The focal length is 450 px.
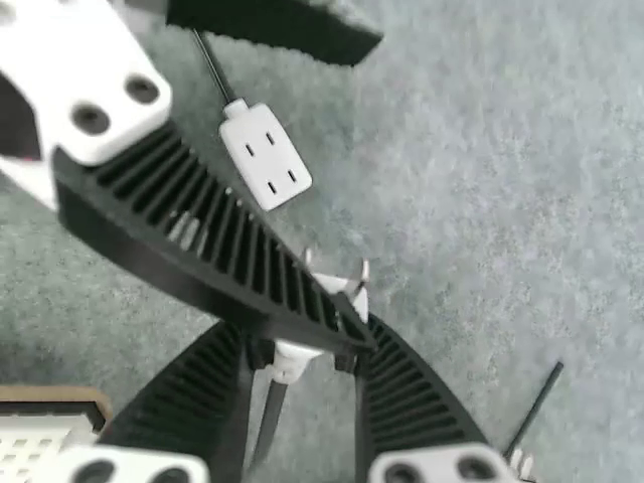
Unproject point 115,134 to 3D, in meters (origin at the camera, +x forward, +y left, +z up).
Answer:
(0.063, 0.030, 0.015)

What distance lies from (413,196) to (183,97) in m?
0.143

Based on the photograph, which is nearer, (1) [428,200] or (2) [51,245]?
(2) [51,245]

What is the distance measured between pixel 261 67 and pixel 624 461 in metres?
0.410

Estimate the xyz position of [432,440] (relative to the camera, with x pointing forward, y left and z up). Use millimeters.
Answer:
(82, -18, -36)

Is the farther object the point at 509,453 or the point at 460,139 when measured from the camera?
the point at 509,453

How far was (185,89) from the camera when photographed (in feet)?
0.773

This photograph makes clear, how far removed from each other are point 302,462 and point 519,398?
16.2 centimetres

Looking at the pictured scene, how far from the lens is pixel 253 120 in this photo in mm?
230

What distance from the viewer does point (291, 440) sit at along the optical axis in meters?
0.275

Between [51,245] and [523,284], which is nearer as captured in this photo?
[51,245]

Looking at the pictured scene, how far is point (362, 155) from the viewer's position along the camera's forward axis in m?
0.268

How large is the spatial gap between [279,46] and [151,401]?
0.103 metres

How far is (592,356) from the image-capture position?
0.344 meters

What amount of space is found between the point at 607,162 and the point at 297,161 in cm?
23.2

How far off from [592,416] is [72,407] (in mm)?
359

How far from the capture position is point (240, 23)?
0.419 ft

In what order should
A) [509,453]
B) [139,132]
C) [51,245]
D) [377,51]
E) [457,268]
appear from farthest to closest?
[509,453] > [457,268] > [377,51] > [51,245] > [139,132]

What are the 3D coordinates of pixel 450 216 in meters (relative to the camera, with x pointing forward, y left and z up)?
(0.291, -0.077, 0.016)

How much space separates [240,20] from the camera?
0.126 m

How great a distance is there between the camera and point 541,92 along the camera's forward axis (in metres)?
0.300

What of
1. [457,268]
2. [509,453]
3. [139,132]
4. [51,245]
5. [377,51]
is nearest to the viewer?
[139,132]

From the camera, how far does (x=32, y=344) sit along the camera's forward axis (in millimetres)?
230
